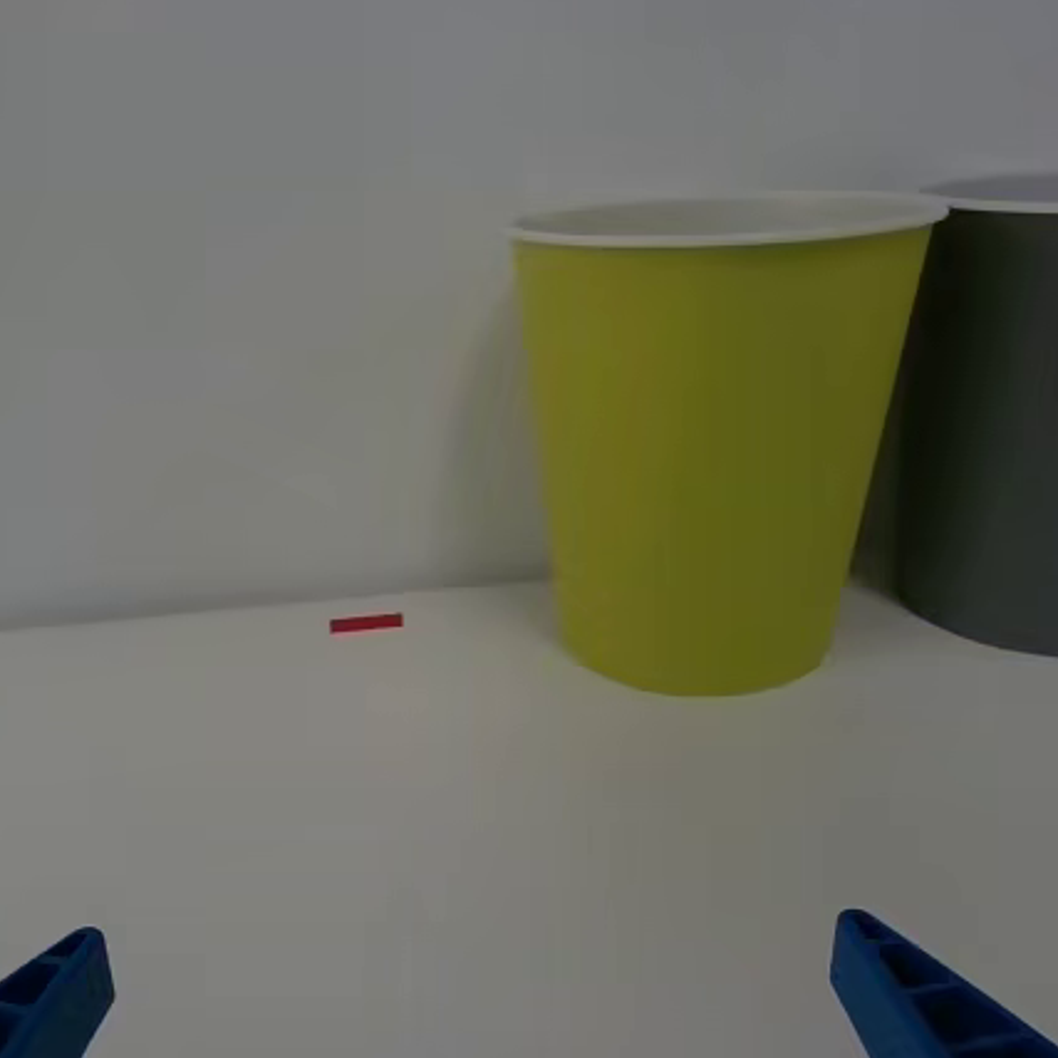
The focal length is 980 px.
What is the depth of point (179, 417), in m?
0.587
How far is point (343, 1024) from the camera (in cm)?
33.0
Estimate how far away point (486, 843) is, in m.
0.412
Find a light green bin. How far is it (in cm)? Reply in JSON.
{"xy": [719, 467], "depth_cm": 43.8}
